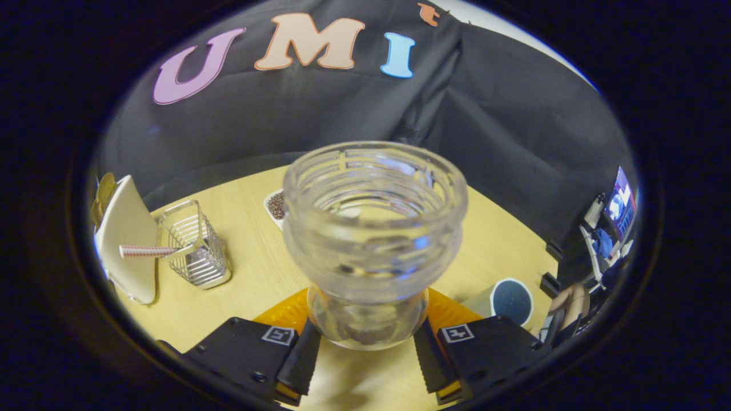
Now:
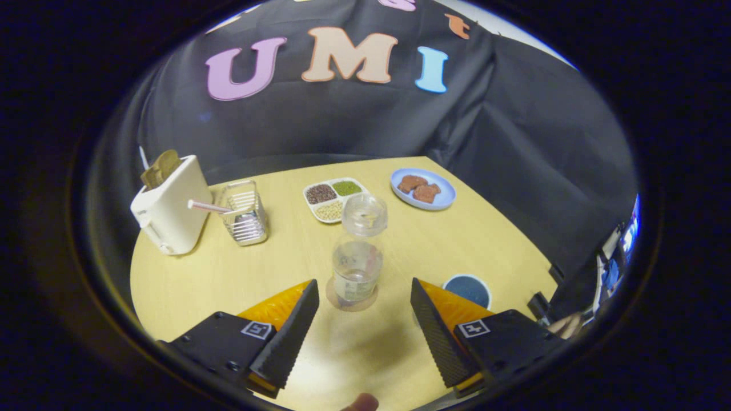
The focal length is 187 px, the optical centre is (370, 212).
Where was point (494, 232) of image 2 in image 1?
[490, 221]
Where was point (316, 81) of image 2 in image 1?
[270, 70]
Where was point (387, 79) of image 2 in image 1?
[350, 64]
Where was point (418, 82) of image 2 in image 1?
[383, 67]
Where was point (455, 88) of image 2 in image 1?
[421, 73]
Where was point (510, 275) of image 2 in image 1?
[521, 265]
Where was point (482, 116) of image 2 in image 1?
[446, 101]
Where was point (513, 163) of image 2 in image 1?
[483, 146]
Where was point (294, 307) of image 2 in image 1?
on the gripper
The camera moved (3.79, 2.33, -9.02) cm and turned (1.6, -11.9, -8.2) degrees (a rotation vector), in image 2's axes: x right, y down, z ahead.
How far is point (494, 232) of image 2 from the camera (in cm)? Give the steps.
Match in image 1: (490, 221)
Lens distortion: too large to triangulate
Estimated depth ≈ 41.5 cm
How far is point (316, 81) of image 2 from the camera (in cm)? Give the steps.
Match in image 1: (270, 70)
Lens distortion: too large to triangulate
Estimated depth ≈ 46.9 cm
